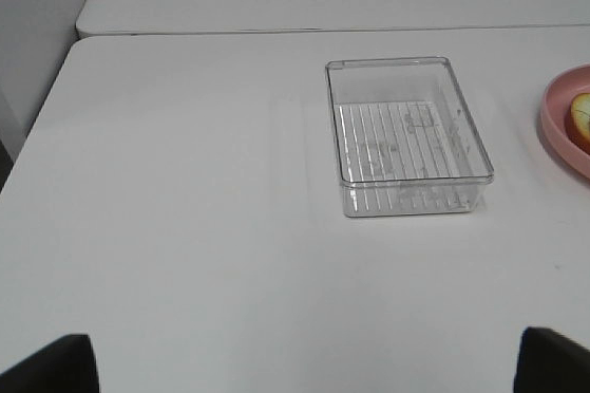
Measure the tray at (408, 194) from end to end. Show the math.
Real size ≈ 14.0 cm
Edge pixels: (335, 144), (475, 128)
Size in the image = sqrt((475 - 335)^2 + (144 - 128)^2) = 141 px
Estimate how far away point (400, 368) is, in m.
0.382
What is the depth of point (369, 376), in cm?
37.8
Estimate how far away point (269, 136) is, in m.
0.560
